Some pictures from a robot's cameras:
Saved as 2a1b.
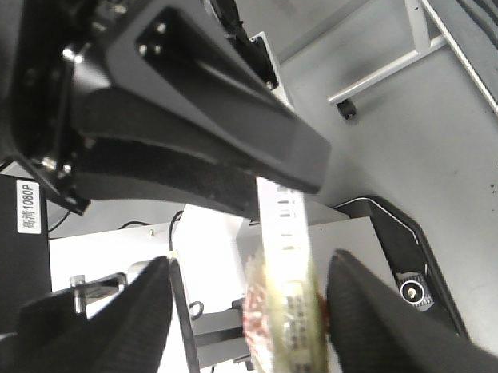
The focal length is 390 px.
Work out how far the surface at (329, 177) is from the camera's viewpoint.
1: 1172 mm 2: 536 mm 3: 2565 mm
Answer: 1
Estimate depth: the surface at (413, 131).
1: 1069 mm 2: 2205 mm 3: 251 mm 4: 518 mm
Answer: 1
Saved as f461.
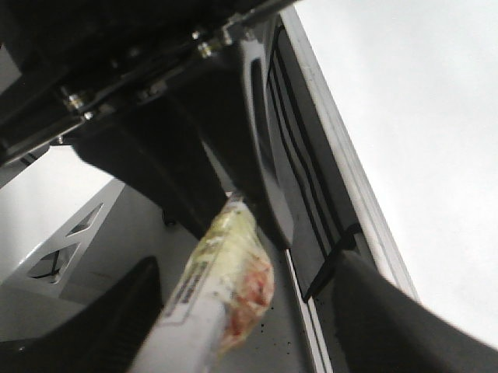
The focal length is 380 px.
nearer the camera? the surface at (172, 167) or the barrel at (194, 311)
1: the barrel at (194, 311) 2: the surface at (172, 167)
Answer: 1
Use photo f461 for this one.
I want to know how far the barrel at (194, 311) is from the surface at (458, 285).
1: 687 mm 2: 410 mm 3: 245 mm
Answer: 3
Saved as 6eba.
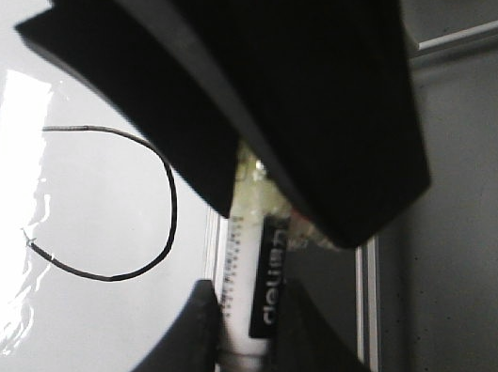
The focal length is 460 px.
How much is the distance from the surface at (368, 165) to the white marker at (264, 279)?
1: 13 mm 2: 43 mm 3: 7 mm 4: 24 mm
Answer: 2
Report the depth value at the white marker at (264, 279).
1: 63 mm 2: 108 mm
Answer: 2
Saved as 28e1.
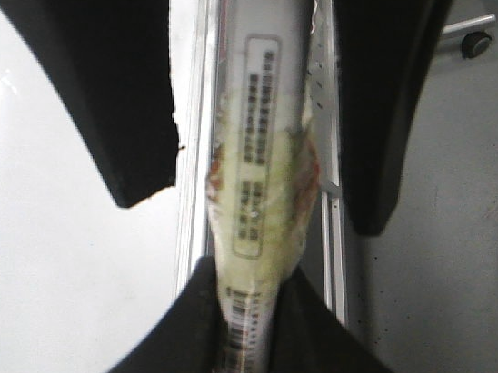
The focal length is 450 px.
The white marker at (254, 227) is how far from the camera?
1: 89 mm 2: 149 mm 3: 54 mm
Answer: 1
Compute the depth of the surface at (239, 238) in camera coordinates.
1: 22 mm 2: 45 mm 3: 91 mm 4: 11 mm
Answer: 3
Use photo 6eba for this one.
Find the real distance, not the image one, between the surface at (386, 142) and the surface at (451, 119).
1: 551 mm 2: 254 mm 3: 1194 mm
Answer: 3
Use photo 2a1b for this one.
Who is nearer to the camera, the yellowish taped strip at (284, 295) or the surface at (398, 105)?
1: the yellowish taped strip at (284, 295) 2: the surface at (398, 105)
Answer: 1
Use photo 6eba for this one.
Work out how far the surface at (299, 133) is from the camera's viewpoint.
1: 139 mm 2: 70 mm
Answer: 2
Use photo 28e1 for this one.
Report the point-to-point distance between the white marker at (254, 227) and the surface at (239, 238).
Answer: 4 mm
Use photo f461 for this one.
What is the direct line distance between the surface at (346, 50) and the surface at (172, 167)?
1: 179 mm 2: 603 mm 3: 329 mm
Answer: 3
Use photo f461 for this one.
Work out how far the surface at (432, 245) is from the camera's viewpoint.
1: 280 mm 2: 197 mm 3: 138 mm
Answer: 1
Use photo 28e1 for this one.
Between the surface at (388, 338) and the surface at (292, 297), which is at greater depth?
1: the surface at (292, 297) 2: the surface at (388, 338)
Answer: 2
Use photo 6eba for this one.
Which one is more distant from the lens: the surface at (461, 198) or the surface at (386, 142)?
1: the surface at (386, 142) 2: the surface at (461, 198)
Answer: 2
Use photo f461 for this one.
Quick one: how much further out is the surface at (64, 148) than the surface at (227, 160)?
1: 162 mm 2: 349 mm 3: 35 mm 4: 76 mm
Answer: 2
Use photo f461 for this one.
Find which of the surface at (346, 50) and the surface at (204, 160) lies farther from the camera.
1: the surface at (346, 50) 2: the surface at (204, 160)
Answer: 1
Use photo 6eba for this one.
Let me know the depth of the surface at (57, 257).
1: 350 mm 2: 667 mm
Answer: 1
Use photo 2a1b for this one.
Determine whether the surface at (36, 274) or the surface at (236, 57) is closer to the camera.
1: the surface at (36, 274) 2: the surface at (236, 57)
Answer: 2
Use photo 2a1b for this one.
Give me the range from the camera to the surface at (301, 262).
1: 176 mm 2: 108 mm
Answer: 2
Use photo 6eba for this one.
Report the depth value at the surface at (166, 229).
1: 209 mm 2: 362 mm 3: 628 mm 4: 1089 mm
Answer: 2
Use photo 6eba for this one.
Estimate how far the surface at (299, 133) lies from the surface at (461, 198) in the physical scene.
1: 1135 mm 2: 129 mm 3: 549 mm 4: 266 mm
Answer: 1
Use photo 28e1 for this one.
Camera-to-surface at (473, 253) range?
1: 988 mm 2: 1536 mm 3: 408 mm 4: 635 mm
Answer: 1
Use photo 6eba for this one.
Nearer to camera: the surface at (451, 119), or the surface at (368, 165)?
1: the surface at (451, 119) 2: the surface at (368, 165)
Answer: 2
